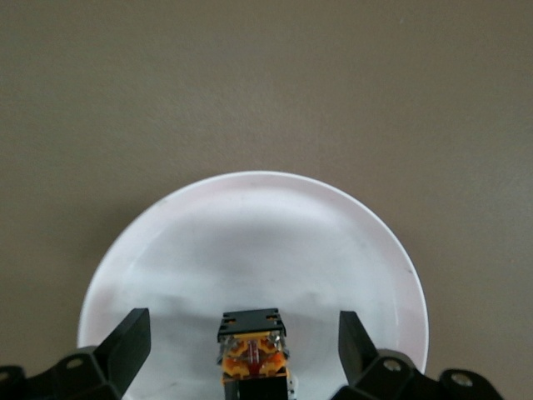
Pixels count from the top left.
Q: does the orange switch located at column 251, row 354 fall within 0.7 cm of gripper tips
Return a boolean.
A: false
